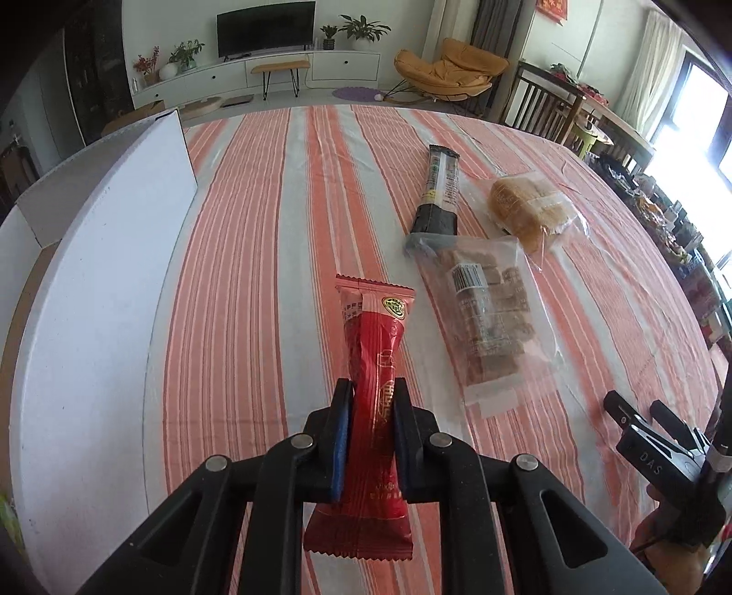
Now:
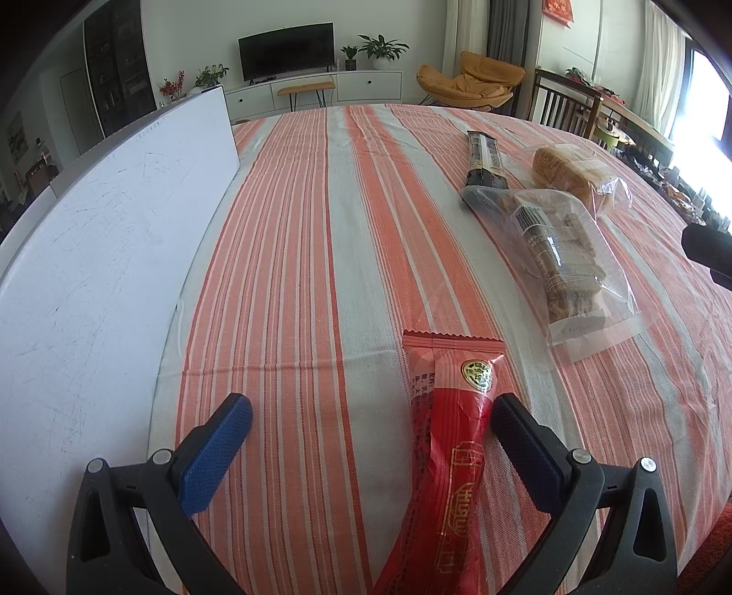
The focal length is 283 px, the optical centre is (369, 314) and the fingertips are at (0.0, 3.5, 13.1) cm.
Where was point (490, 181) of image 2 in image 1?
[438, 220]
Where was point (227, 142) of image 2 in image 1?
[182, 171]
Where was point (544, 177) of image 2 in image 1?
[497, 213]
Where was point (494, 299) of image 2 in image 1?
[418, 356]
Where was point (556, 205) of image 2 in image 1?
[498, 258]
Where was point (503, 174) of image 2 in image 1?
[455, 207]
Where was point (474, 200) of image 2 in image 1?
[416, 250]
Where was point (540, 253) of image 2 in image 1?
[468, 318]
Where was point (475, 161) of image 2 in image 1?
[428, 192]
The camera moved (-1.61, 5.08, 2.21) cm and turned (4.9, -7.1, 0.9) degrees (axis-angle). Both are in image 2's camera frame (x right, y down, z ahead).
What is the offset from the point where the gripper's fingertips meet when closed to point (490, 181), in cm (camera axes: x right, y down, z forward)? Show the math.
In image 1: (438, 220)
Lens distortion: too large to triangulate
Estimated depth ≈ 20.2 cm
Right of the camera ≈ 10.2 cm
Down from the camera ≈ -11.2 cm
From the fingertips = (right, down, depth) − fingertips = (10.2, -11.2, 20.2) − (0.0, 3.5, 13.1) = (10.2, -14.7, 7.1) cm
Is that point where the fingertips would close? no
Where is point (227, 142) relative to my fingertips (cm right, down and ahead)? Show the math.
In image 1: (182, 171)
Lens distortion: too large to triangulate
Estimated depth ≈ 21.4 cm
Right of the camera ≈ -14.0 cm
Down from the camera ≈ -17.0 cm
From the fingertips = (right, down, depth) − fingertips = (-14.0, -17.0, 21.4) − (0.0, 3.5, 13.1) = (-14.0, -20.5, 8.3) cm
Is that point where the fingertips would close? no
